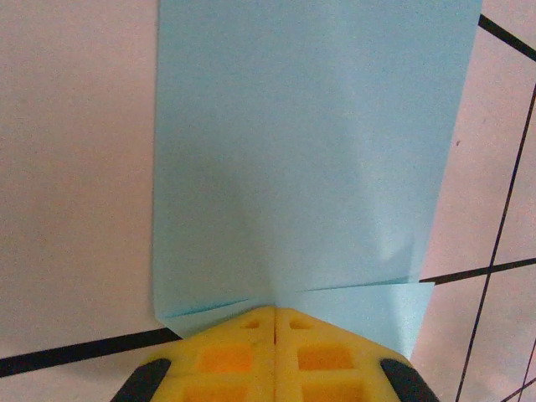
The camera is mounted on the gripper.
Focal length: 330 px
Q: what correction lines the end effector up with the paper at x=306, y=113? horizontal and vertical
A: 0.9cm right and 5.5cm up, roughly.
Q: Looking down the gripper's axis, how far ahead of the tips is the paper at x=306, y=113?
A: Still 1.8cm.
